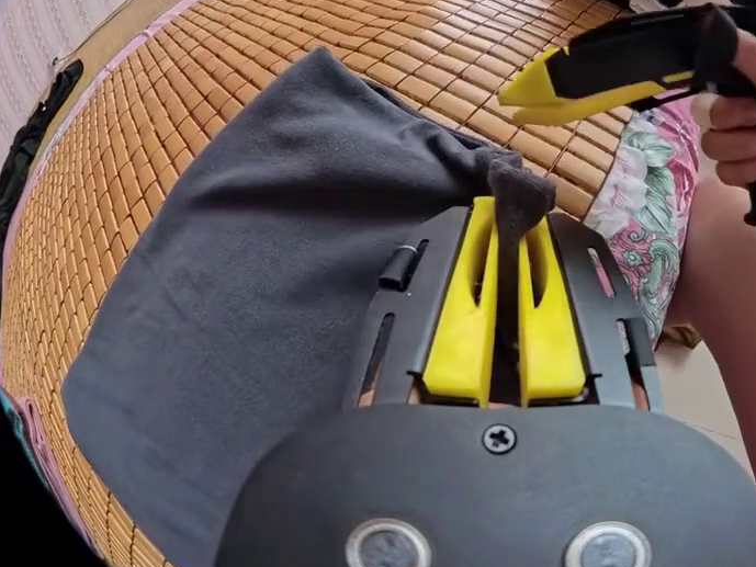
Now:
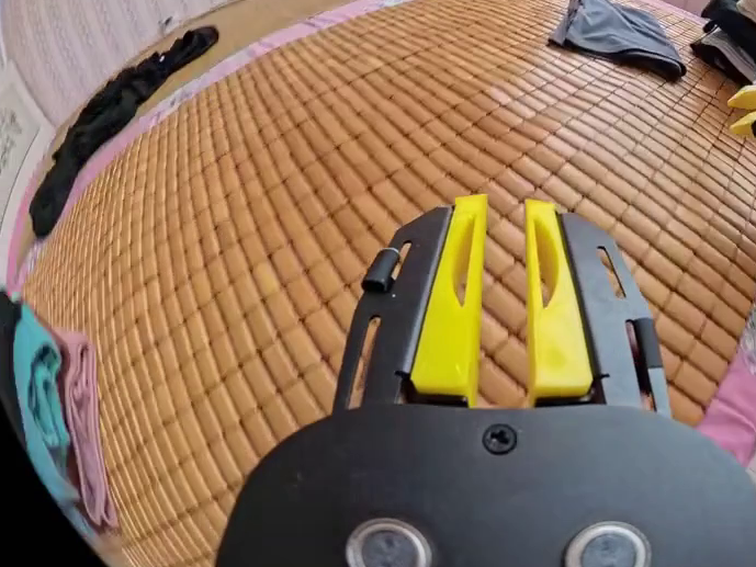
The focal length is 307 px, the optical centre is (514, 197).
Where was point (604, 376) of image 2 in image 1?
on the gripper
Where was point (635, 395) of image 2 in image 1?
on the gripper
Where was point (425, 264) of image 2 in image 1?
moved
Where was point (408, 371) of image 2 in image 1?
on the gripper
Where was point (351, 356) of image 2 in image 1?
on the gripper
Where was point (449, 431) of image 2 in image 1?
on the gripper
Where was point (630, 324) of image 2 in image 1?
on the gripper
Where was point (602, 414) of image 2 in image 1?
on the gripper
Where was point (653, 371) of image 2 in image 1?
on the gripper
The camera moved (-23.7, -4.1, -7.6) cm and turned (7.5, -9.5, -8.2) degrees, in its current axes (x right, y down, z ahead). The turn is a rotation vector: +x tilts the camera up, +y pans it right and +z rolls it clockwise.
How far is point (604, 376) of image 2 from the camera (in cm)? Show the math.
In image 1: it moves with the camera, so can't triangulate
Depth ≈ 6.2 cm
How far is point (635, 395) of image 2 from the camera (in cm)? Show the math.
In image 1: it moves with the camera, so can't triangulate
Depth ≈ 5.7 cm
